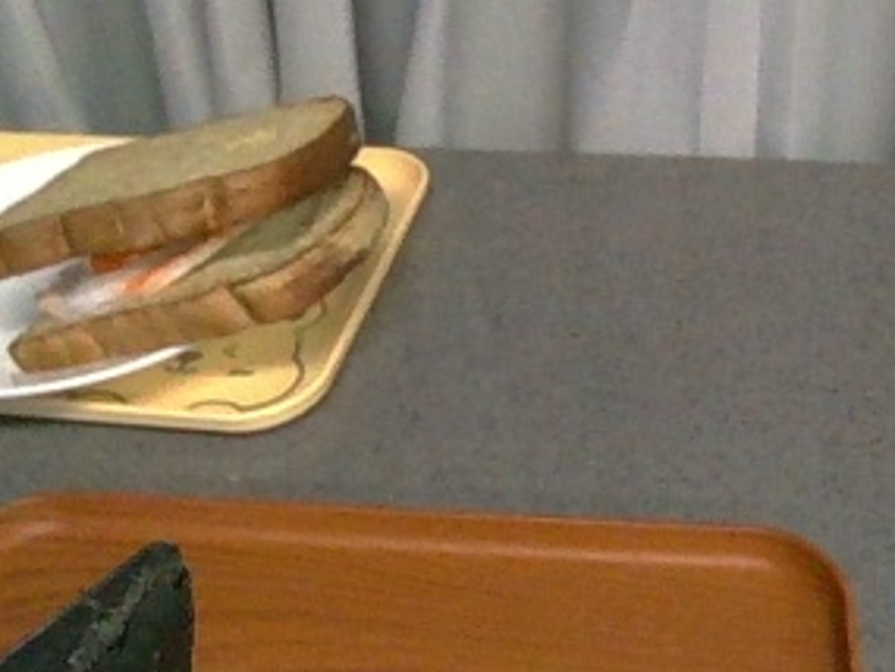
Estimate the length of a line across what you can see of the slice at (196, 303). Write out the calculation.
Actual span ≈ 14.0 cm
Edge pixels: (60, 369), (386, 213)
Span in the image = √((386 − 60)² + (369 − 213)²) = 361 px
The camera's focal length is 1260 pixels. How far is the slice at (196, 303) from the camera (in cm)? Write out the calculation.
Depth = focal length × actual span ÷ span in the image = 1260 × 14.0 ÷ 361 = 48.9 cm
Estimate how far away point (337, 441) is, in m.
0.49
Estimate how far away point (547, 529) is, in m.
0.44
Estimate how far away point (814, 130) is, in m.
0.68
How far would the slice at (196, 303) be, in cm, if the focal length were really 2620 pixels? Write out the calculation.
Depth = focal length × actual span ÷ span in the image = 2620 × 14.0 ÷ 361 = 101.6 cm
